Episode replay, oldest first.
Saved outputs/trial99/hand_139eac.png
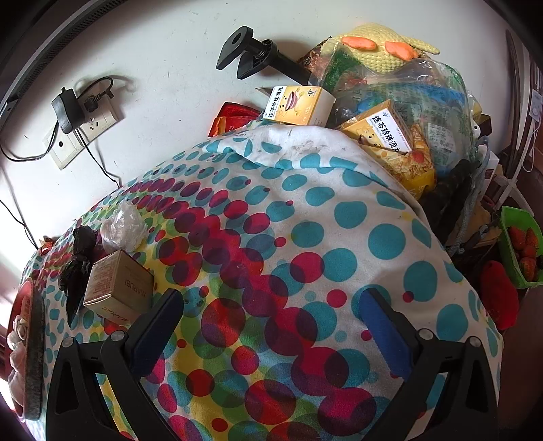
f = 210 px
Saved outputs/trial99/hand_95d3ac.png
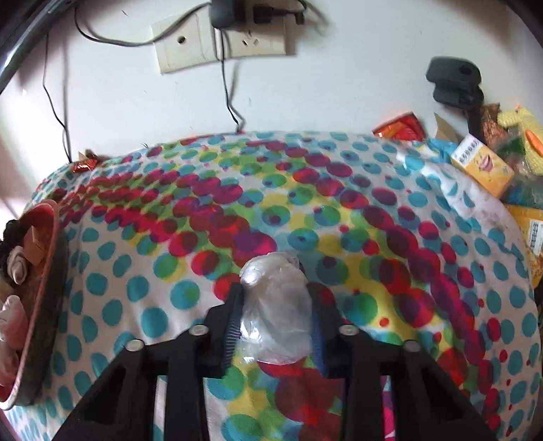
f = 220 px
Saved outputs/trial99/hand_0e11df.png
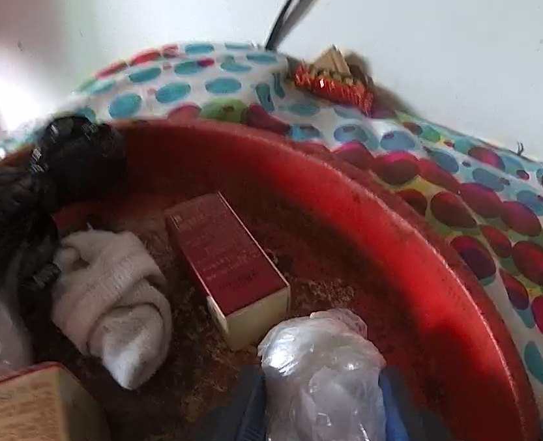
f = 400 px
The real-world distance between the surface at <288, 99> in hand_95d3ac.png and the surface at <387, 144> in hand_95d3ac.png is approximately 6.1 inches.
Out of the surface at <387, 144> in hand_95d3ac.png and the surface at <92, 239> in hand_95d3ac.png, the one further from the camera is the surface at <387, 144> in hand_95d3ac.png.
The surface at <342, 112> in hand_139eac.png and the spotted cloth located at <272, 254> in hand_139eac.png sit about 7.8 inches from each other.
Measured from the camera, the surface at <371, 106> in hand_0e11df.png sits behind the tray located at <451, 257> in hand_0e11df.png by 6.1 inches.
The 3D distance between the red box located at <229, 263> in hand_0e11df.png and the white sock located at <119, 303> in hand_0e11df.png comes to 1.8 inches.
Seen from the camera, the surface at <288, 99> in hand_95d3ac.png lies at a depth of 10.5 inches.
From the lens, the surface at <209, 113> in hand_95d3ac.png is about 11.1 inches away.
